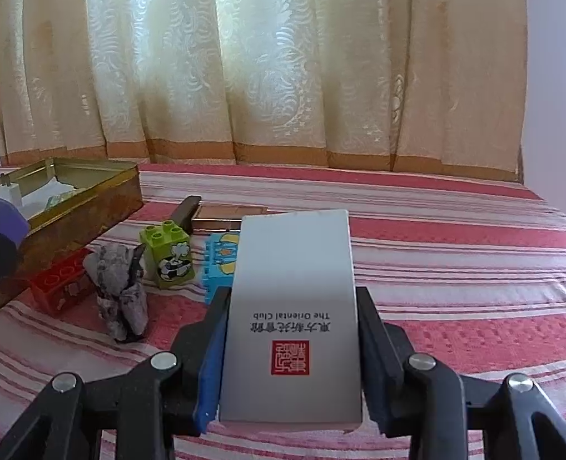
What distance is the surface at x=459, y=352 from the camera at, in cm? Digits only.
19.0
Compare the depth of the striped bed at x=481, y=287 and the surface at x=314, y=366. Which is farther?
striped bed at x=481, y=287
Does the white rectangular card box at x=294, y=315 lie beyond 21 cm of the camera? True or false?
False
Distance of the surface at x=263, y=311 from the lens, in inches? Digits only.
4.1
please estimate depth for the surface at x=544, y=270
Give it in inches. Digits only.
10.6
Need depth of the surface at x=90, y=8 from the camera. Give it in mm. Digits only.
409
